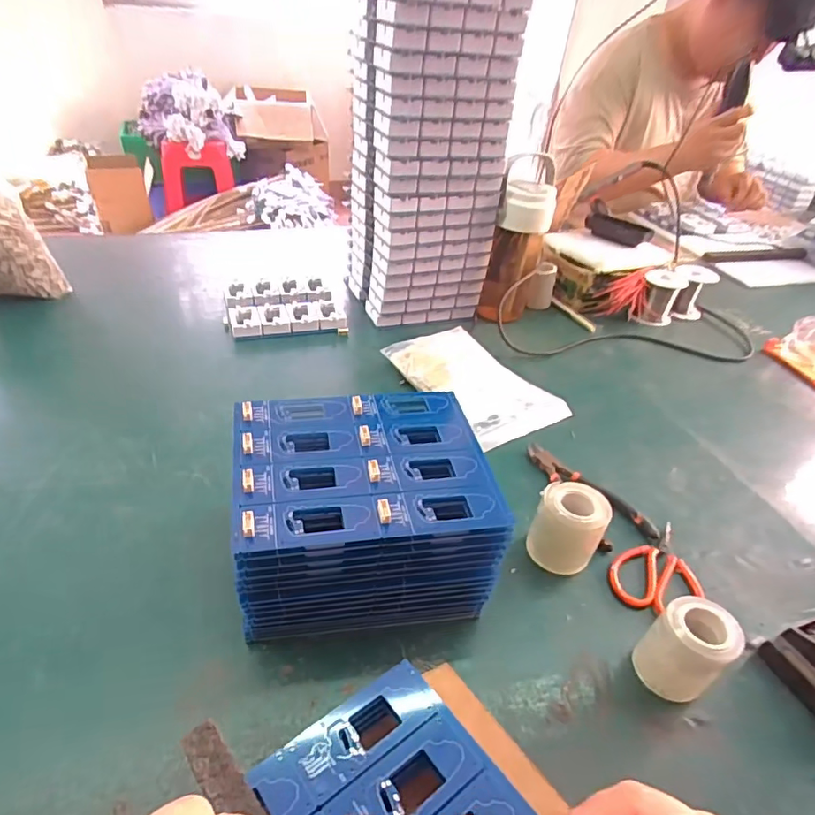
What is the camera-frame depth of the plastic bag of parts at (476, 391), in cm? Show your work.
Edge pixels: (380, 350), (571, 415)
True size across the line of sight ~ 25.6 cm
Apparent size = sqrt((571 - 380)**2 + (415 - 350)**2) = 202 px
Focal length ~ 530 px
Depth = focal length * true size / apparent size = 530 * 25.6 / 202 = 67.2 cm
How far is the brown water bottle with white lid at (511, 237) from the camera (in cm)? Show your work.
Edge pixels: (538, 153), (503, 322)
True size across the line of sight ~ 25.4 cm
Apparent size = sqrt((538 - 503)**2 + (322 - 153)**2) = 173 px
Depth = focal length * true size / apparent size = 530 * 25.4 / 173 = 77.8 cm
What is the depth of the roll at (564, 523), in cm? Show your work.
Edge pixels: (583, 484), (553, 574)
True size across the line of sight ~ 8.5 cm
Apparent size = sqrt((583 - 553)**2 + (574 - 484)**2) = 95 px
Depth = focal length * true size / apparent size = 530 * 8.5 / 95 = 47.4 cm
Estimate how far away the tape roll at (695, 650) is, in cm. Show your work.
Edge pixels: (646, 688), (726, 609)
True size across the line of sight ~ 8.4 cm
Apparent size = sqrt((726 - 646)**2 + (688 - 609)**2) = 112 px
Depth = focal length * true size / apparent size = 530 * 8.4 / 112 = 39.8 cm
